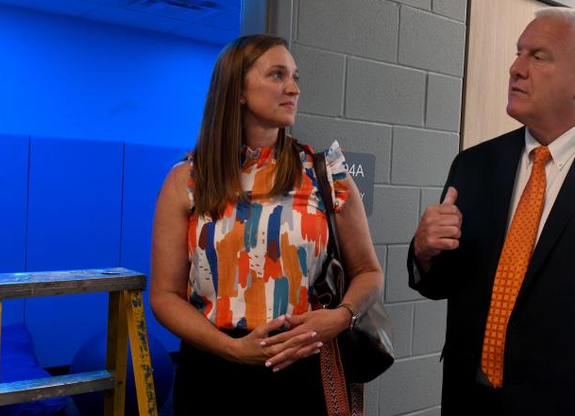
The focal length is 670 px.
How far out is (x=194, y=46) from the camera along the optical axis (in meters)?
6.66

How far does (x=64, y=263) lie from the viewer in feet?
16.7

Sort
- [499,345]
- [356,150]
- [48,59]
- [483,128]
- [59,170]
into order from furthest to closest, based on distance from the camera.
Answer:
[48,59] > [59,170] > [483,128] > [356,150] > [499,345]

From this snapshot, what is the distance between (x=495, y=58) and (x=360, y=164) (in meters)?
0.95

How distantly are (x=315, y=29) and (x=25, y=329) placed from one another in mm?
3495

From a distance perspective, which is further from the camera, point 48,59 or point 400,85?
point 48,59

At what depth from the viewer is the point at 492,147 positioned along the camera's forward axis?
1.65 metres

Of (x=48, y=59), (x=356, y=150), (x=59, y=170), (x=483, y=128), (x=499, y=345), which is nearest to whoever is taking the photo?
(x=499, y=345)

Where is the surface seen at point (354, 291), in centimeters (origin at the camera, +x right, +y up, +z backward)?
(16, -20, -161)

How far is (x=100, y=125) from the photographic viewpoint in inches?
243

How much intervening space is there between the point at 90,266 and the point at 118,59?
2.07 metres

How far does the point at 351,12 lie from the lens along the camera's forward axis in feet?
7.32

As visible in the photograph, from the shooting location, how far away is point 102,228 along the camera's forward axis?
17.0 ft

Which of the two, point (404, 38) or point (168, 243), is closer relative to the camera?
point (168, 243)

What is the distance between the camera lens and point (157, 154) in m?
5.39

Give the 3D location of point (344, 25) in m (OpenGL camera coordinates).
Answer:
(0.19, 0.61, -2.21)

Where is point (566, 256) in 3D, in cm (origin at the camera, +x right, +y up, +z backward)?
(58, -10, -137)

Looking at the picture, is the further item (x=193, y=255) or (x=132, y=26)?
(x=132, y=26)

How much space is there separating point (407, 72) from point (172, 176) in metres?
1.14

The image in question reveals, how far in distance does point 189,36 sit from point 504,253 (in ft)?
18.2

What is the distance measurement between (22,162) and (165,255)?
3659 millimetres

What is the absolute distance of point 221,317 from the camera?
5.08 feet

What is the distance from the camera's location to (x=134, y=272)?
1849 mm
